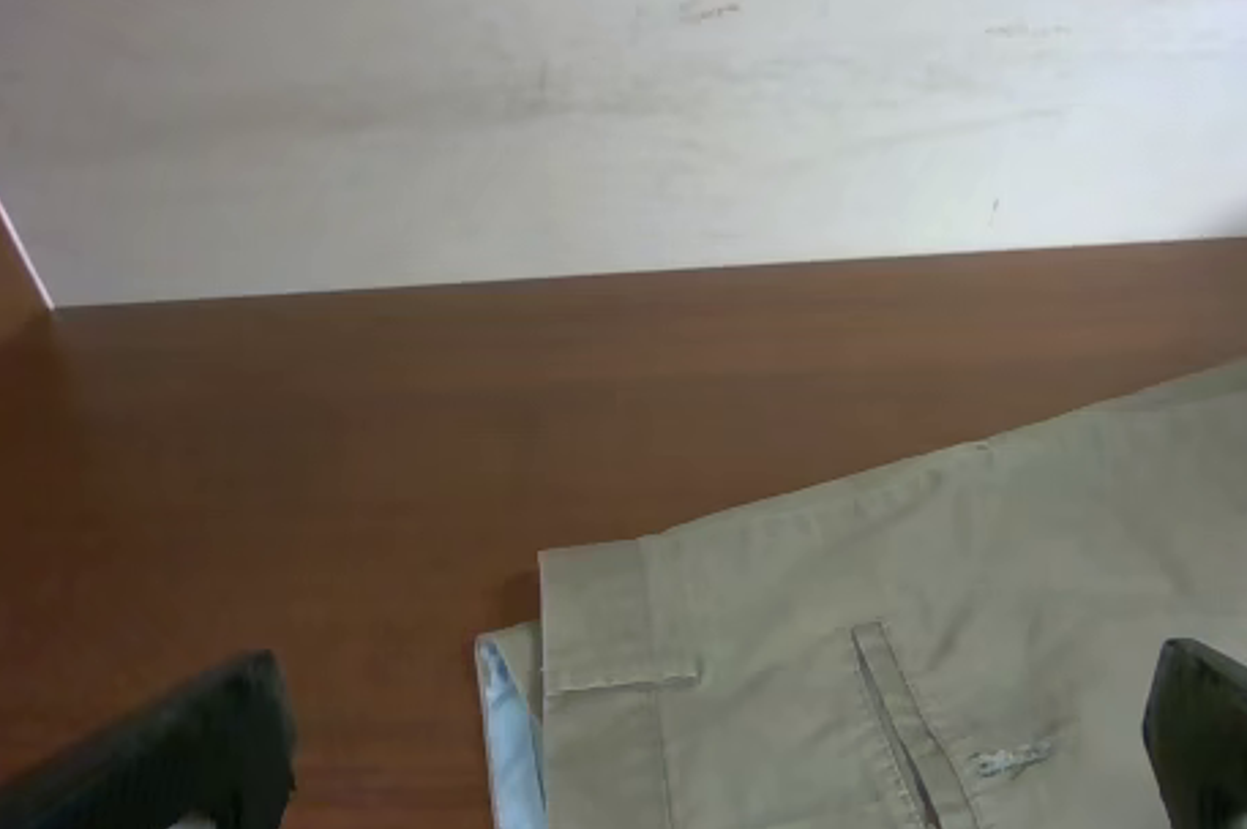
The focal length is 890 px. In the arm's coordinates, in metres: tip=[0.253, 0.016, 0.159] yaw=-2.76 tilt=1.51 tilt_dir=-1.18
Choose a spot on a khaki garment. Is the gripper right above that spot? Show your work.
Khaki garment: pixel (847, 664)
Going straight down, the gripper lands: below the picture
Error right in the picture ≈ 0.030 m
Error up in the picture ≈ 0.160 m
Picture right, in the arm's axes = (cos(yaw), sin(yaw)) = (cos(-2.76), sin(-2.76)) = (-0.928, -0.372)
Picture up, in the arm's axes = (-sin(yaw), cos(yaw)) = (0.372, -0.928)
Move = error right × picture right + error up × picture up = 0.030 × (-0.928, -0.372) + 0.160 × (0.372, -0.928) = (0.032, -0.160) m
Goal = tip + move = (0.253, 0.016) + (0.032, -0.160) = (0.285, -0.144) m
Distance to move = √(0.032² + (-0.160)²) = 0.163 m
Lined up (within 0.02 m)? 0.163 ≥ 0.02, so no
